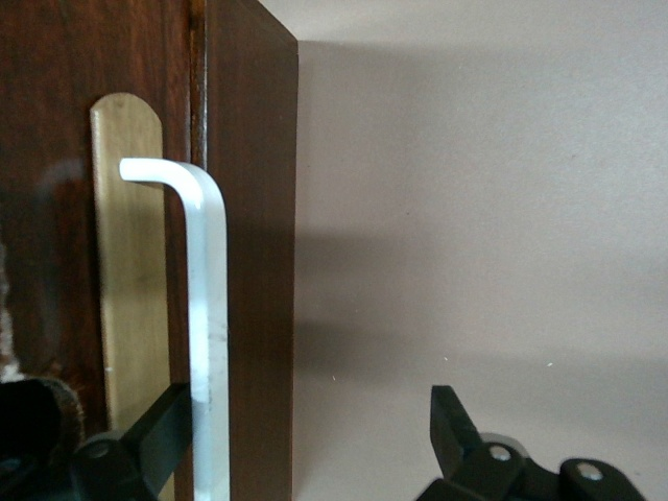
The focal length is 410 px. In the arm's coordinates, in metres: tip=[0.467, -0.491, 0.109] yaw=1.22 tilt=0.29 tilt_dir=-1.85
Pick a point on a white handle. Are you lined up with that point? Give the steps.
White handle: pixel (198, 190)
Going straight down, the gripper lands at: (373, 326)
Offset right in the picture ≈ -0.022 m
Offset up in the picture ≈ 0.087 m
Picture right, in the arm's axes = (cos(yaw), sin(yaw)) = (cos(1.22), sin(1.22)) = (0.344, 0.939)
Picture up, in the arm's axes = (-sin(yaw), cos(yaw)) = (-0.939, 0.344)
Move = offset right × picture right + offset up × picture up = -0.022 × (0.344, 0.939) + 0.087 × (-0.939, 0.344) = (-0.089, 0.009) m
New position = tip + move = (0.467, -0.491) + (-0.089, 0.009) = (0.378, -0.482) m
Length of the move = √((-0.089)² + 0.009²) = 0.089 m
Lined up (within 0.02 m)? 0.089 ≥ 0.02, so no
